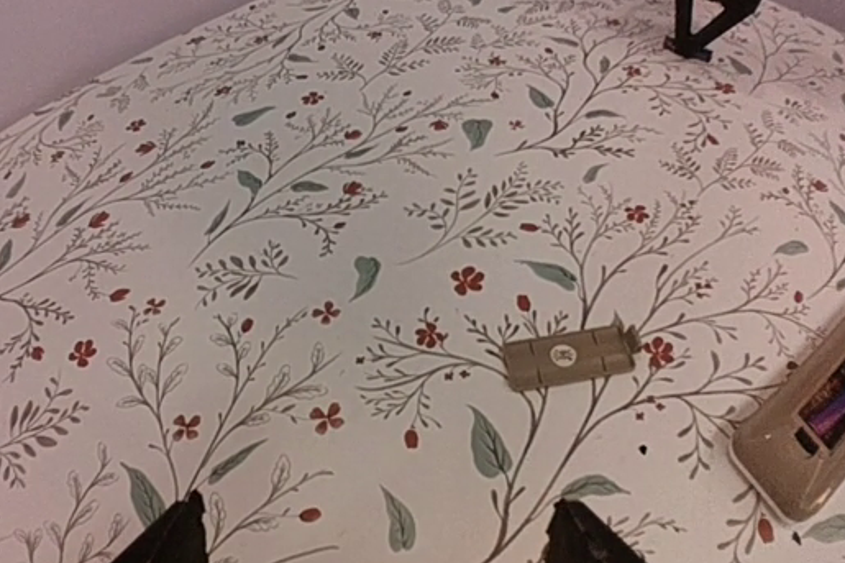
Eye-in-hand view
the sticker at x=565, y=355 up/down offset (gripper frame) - down: 0.05 metres
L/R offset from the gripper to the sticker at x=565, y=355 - right: 0.08 metres
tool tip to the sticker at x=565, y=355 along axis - 0.12 metres
